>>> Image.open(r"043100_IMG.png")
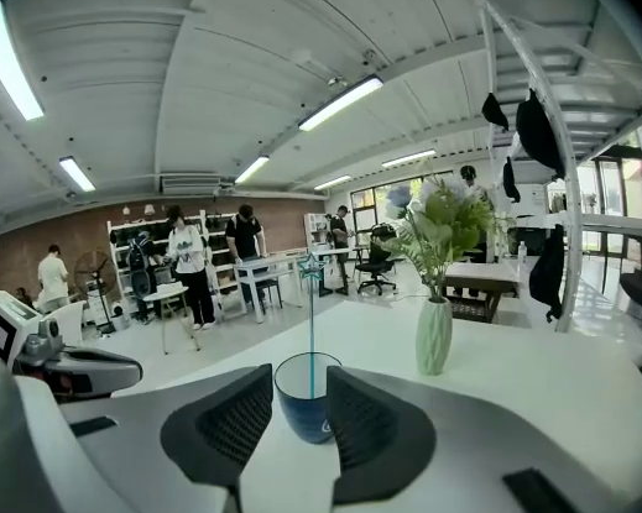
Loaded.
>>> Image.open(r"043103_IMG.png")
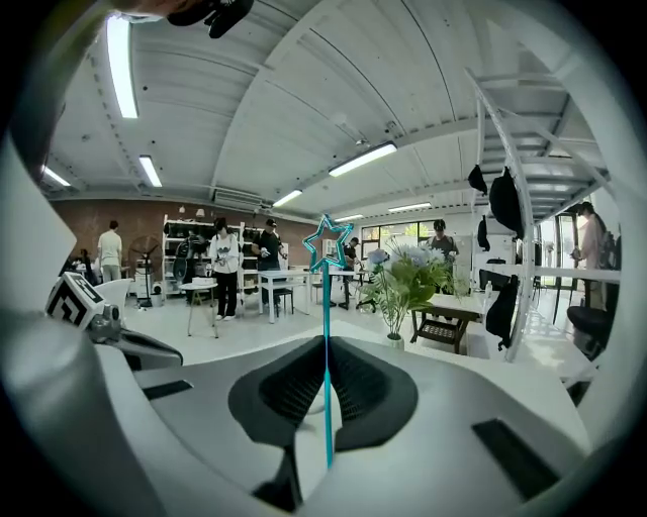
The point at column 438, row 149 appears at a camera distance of 2.1 metres.
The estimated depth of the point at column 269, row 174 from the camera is 3.4 metres.
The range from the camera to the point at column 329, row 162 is 3.0 metres.
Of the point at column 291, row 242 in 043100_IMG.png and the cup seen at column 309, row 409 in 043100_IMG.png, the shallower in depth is the cup seen at column 309, row 409 in 043100_IMG.png.
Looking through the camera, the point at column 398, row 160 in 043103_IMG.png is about 2.7 metres away.
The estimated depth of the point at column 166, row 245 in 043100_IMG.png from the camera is 3.5 metres.
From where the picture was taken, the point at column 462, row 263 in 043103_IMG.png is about 4.2 metres away.
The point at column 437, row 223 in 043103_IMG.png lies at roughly 2.1 metres from the camera.
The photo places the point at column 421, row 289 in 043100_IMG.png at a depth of 3.3 metres.
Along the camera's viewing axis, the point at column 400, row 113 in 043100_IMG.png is 3.0 metres out.
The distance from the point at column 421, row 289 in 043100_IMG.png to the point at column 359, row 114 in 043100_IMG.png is 3.4 metres.
